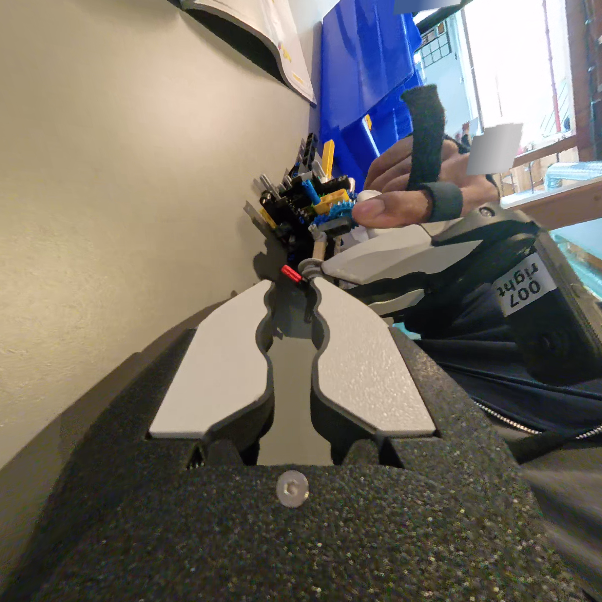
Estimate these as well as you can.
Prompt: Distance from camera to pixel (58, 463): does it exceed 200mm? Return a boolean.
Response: False

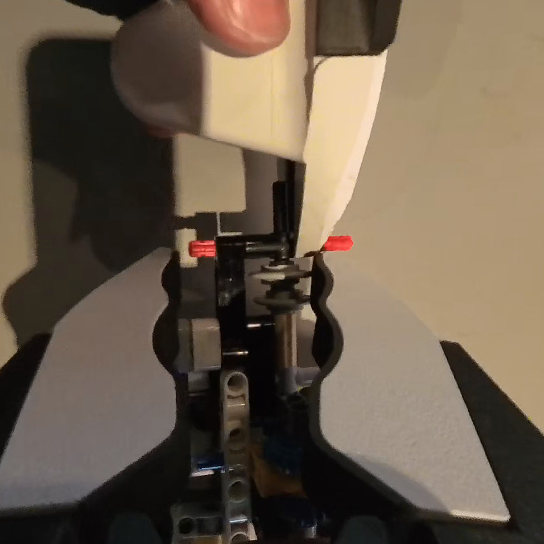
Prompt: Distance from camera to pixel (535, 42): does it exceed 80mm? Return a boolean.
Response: True

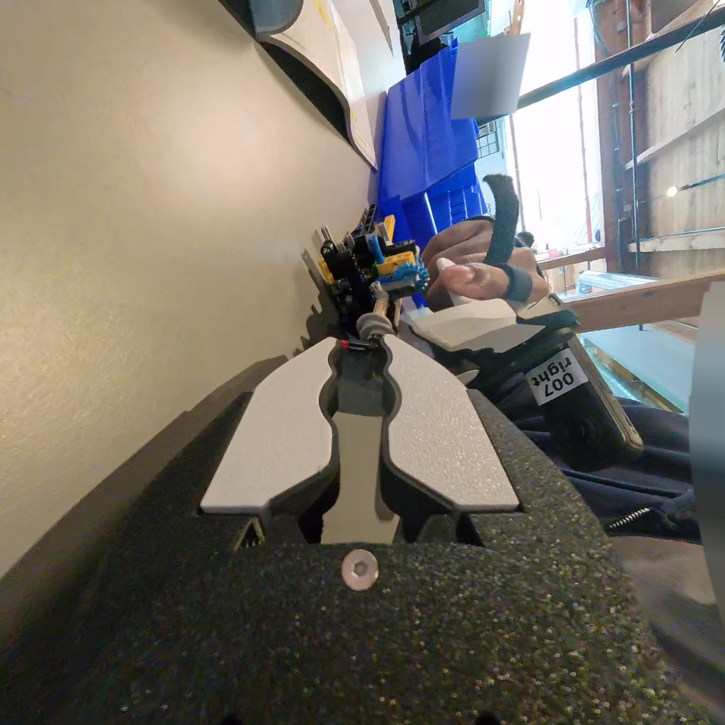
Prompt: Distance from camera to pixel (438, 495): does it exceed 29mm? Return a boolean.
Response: True

